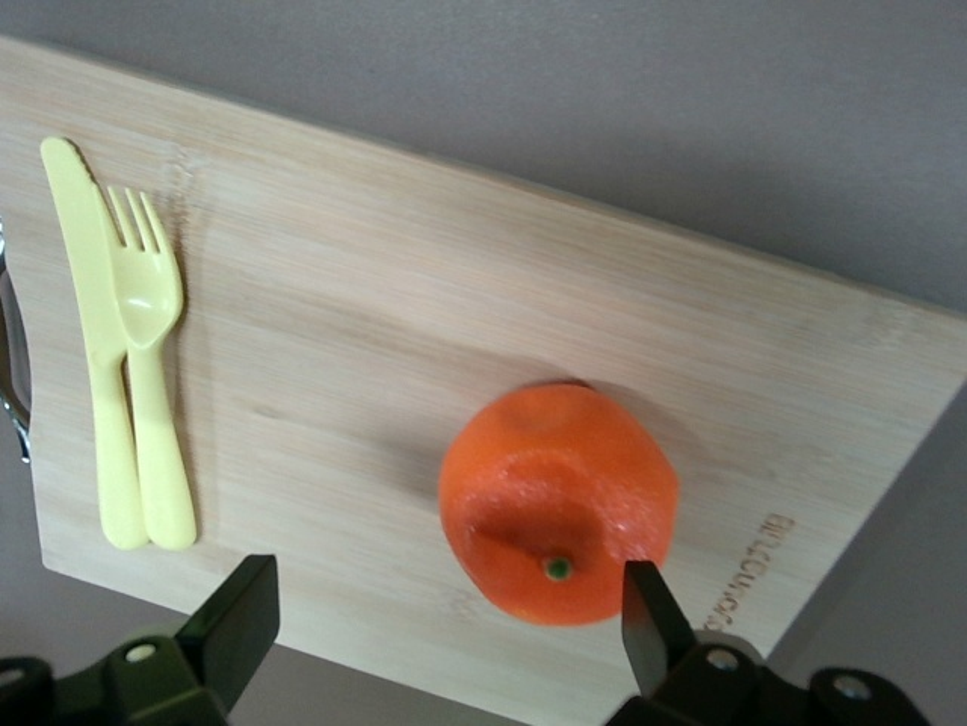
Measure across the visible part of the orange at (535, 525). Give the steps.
Physical span ≈ 7.1 cm
Endpoints: (479, 589), (632, 416)
Span in pixels = sqrt((632 - 479)^2 + (589 - 416)^2) = 231 px
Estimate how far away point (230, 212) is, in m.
0.195
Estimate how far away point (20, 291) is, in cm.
22.2
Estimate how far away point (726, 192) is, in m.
0.180
